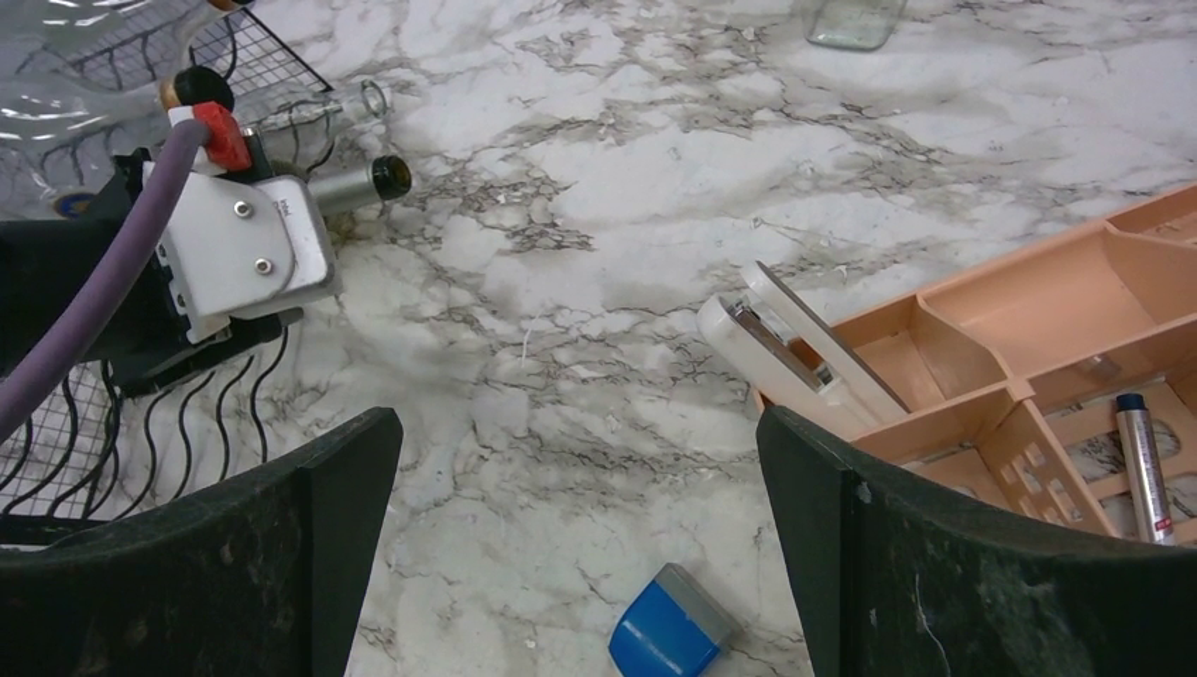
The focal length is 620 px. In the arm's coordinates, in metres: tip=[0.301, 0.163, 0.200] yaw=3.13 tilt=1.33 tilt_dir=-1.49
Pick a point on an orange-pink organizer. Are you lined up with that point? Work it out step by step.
Orange-pink organizer: at (988, 303)
Going straight down, the gripper lands at: (721, 528)
Gap right in the picture ≈ 0.133 m
Gap up in the picture ≈ 0.084 m
Picture right, in the arm's axes = (cos(yaw), sin(yaw)) = (cos(3.13), sin(3.13)) = (-1.000, 0.012)
Picture up, in the arm's axes = (-sin(yaw), cos(yaw)) = (-0.012, -1.000)
Move = gap right · picture right + gap up · picture up = 0.133 · (-1.000, 0.012) + 0.084 · (-0.012, -1.000) = (-0.134, -0.082) m
Goal = tip + move = (0.301, 0.163) + (-0.134, -0.082) = (0.167, 0.081) m
Length of the move = √((-0.134)² + (-0.082)²) = 0.157 m
Lined up (within 0.02 m)? 0.157 ≥ 0.02, so no
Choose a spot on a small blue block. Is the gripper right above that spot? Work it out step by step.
Small blue block: at (672, 632)
Going straight down, the gripper lands at: (721, 528)
Gap right in the picture ≈ -0.022 m
Gap up in the picture ≈ -0.047 m
Picture right, in the arm's axes = (cos(yaw), sin(yaw)) = (cos(3.13), sin(3.13)) = (-1.000, 0.012)
Picture up, in the arm's axes = (-sin(yaw), cos(yaw)) = (-0.012, -1.000)
Move = gap right · picture right + gap up · picture up = -0.022 · (-1.000, 0.012) + (-0.047) · (-0.012, -1.000) = (0.023, 0.047) m
Goal = tip + move = (0.301, 0.163) + (0.023, 0.047) = (0.324, 0.210) m
Length of the move = √(0.023² + 0.047²) = 0.052 m
Lined up (within 0.02 m)? 0.052 ≥ 0.02, so no
